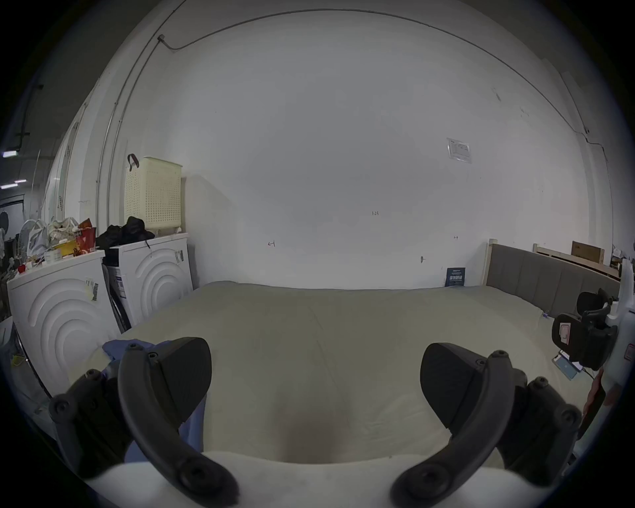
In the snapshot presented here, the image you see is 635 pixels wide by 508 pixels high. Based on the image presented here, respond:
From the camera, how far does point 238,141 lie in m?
1.043

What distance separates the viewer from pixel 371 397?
35.1 cm

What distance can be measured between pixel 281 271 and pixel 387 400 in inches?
37.74

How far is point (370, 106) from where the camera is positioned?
3.098ft

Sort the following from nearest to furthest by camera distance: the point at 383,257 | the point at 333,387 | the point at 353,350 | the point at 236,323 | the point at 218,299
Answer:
the point at 333,387
the point at 353,350
the point at 236,323
the point at 218,299
the point at 383,257

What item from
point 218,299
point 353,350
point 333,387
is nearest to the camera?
point 333,387

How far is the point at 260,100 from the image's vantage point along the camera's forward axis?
0.973m

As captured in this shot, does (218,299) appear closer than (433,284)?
Yes

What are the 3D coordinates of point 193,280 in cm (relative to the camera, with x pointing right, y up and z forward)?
(-96.5, -20.5, 124.5)

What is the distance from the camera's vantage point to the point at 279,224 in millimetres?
1129

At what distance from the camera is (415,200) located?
1.045m

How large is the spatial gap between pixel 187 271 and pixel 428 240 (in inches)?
63.49

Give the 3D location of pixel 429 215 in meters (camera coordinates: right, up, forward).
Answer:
(0.722, 0.246, 1.054)

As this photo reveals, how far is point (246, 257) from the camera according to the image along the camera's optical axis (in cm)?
118.0

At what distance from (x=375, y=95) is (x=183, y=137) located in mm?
1455

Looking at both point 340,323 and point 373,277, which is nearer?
point 340,323

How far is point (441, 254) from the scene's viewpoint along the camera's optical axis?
108.9cm

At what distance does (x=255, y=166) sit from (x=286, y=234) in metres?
0.485

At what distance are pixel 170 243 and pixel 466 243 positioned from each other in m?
1.951

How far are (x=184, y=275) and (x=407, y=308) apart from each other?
1.334 m

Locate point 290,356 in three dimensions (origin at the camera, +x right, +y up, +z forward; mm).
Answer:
(-82, -312, 512)

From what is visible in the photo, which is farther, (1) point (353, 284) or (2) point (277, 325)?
(1) point (353, 284)

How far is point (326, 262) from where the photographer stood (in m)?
1.146
